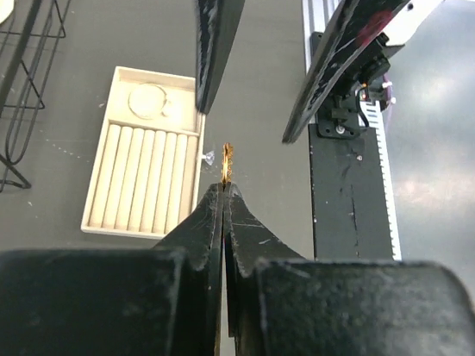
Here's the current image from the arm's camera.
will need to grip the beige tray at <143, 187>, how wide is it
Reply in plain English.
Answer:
Close to 13.5 centimetres.
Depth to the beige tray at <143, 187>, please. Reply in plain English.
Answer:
Around 43.4 centimetres.
